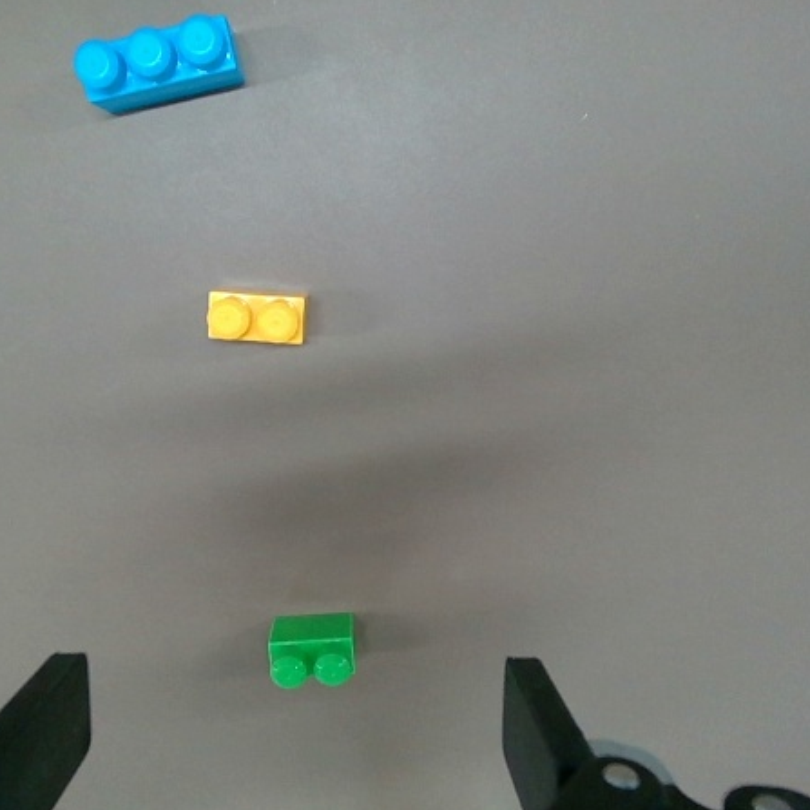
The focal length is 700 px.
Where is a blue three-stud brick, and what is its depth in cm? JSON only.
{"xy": [160, 64], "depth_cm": 41.0}
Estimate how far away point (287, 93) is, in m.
0.462
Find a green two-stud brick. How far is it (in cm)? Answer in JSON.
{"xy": [308, 644], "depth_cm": 51.6}
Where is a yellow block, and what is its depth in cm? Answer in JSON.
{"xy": [236, 316], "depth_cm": 45.5}
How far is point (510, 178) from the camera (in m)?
0.475
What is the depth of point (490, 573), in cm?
54.4
